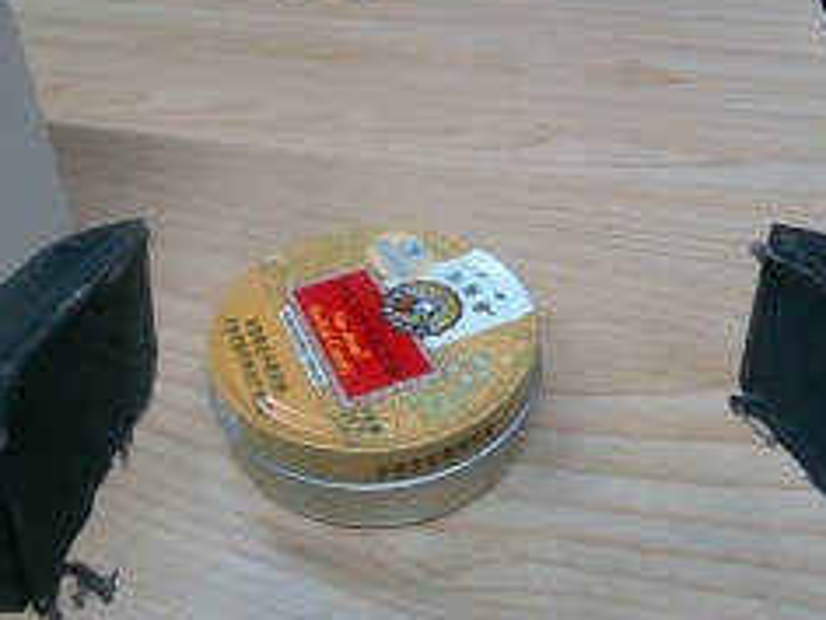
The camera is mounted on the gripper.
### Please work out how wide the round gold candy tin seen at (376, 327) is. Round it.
It's about 7cm across.

